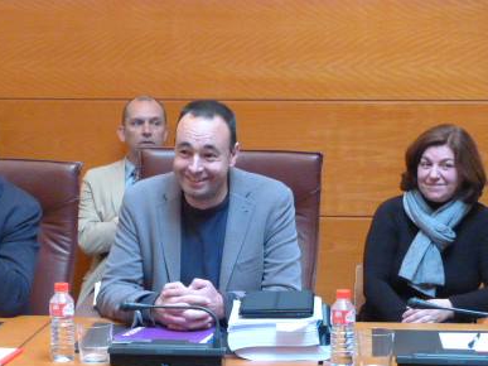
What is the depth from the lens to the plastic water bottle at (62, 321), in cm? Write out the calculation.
Edge pixels: (61, 281), (63, 362)
Real size parallel to the image plane ≈ 16.5 cm
Apparent size = √((63 - 61)² + (362 - 281)²) = 81 px
Focal length ≈ 1030 px
Distance from the camera = focal length × real size / apparent size = 1030 × 16.5 / 81 = 209.8 cm
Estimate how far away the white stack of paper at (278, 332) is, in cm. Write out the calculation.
Edge pixels: (228, 325), (328, 325)
Real size parallel to the image plane ≈ 20.1 cm
Apparent size = 328 - 228 = 100 px
Distance from the camera = focal length × real size / apparent size = 1030 × 20.1 / 100 = 207.0 cm
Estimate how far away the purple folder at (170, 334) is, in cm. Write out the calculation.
Edge pixels: (115, 334), (213, 335)
Real size parallel to the image plane ≈ 20.7 cm
Apparent size = √((213 - 115)² + (335 - 334)²) = 98 px
Distance from the camera = focal length × real size / apparent size = 1030 × 20.7 / 98 = 217.6 cm
